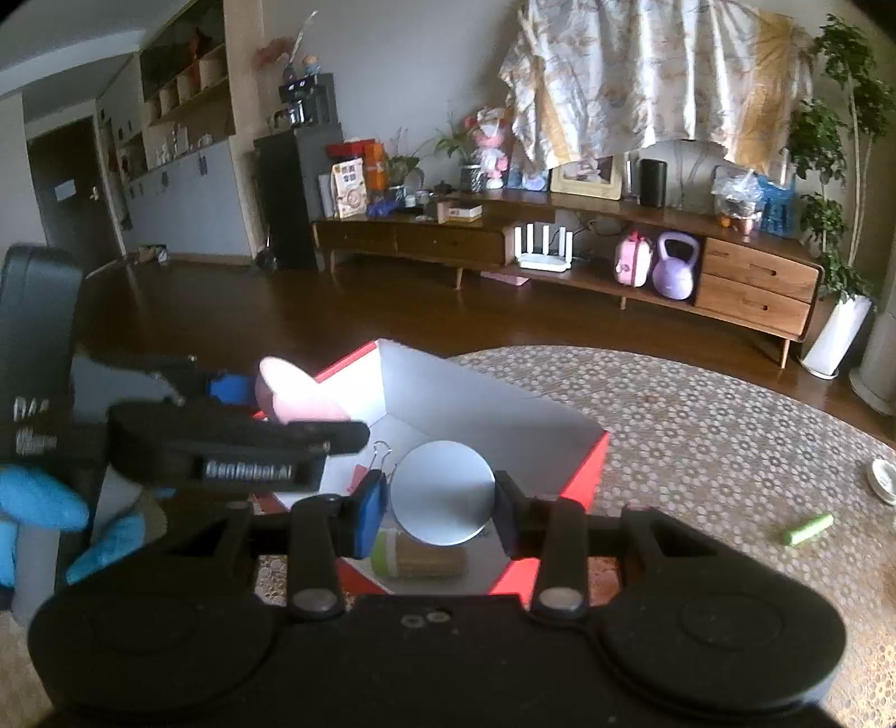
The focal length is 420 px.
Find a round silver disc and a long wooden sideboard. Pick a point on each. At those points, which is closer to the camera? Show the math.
Round silver disc: at (443, 484), depth ≈ 12.3 cm
Long wooden sideboard: at (760, 281), depth ≈ 119.9 cm
Compare the depths: 12.3 < 119.9
Closer to the camera: round silver disc
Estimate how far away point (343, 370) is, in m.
0.443
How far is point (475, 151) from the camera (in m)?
1.787
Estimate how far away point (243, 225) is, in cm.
257.1
